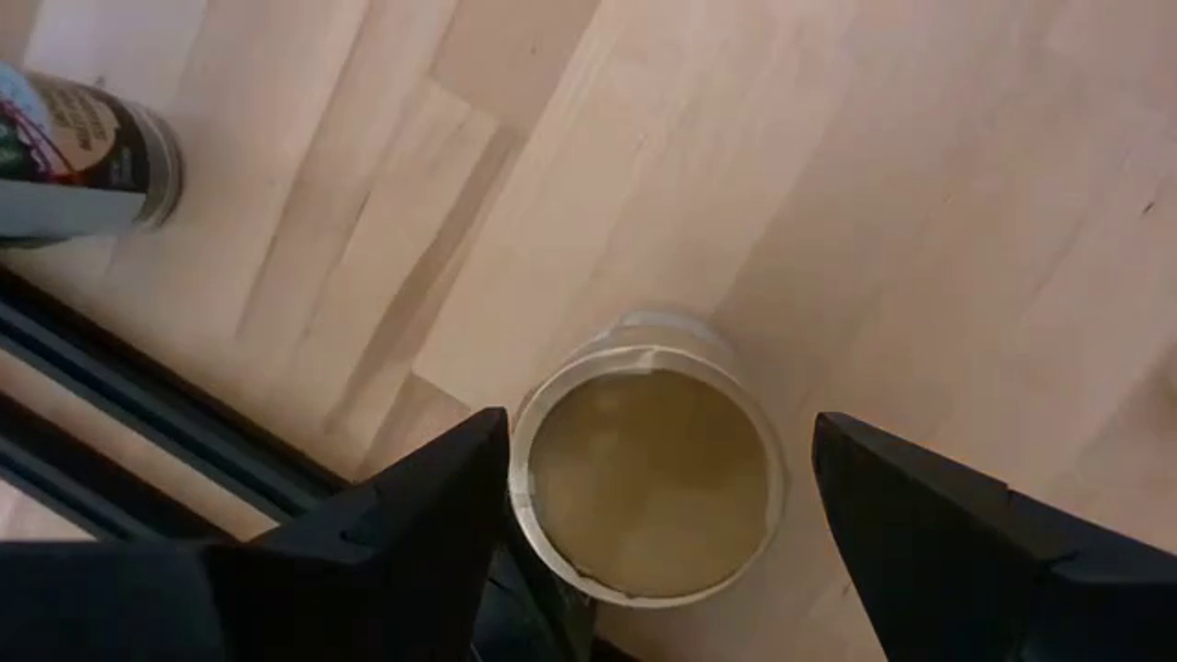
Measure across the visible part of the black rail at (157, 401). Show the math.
Real size ≈ 2.6 cm
Edge pixels: (138, 433), (173, 377)
Size in the image = √((173 − 138)² + (433 − 377)²) = 66 px
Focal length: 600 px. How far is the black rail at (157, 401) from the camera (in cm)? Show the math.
Distance from the camera = focal length × real size / size in the image = 600 × 2.6 / 66 = 23.6 cm
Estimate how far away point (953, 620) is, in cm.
7.0
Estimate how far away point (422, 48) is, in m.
0.226
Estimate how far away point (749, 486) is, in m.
0.119
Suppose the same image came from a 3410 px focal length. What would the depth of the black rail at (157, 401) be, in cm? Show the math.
Distance from the camera = focal length × real size / size in the image = 3410 × 2.6 / 66 = 134.3 cm
